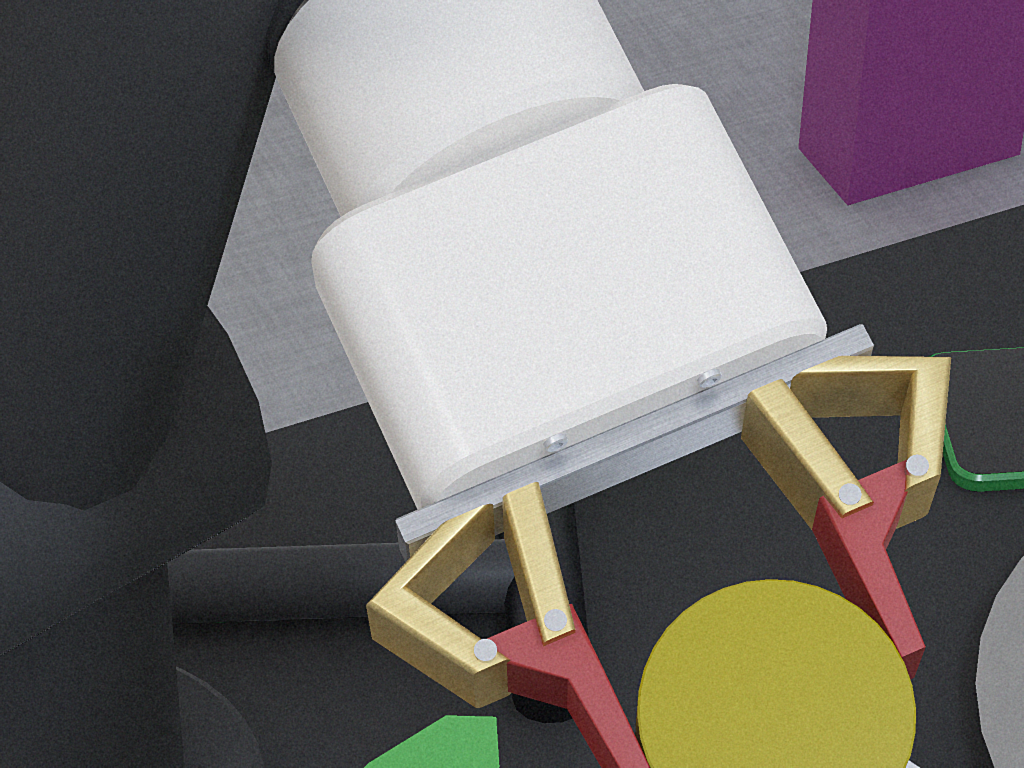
Would you say the surface at (89, 276) sits under 2 ft away from the camera? Reply YES or NO.
Answer:
NO.
Would you say the surface at (735, 2) sits under 20 ft away from the camera? Reply YES or NO.
Answer:
YES.
Would you say the surface at (73, 504) sits under 2 ft away from the camera? Reply YES or NO.
Answer:
NO.
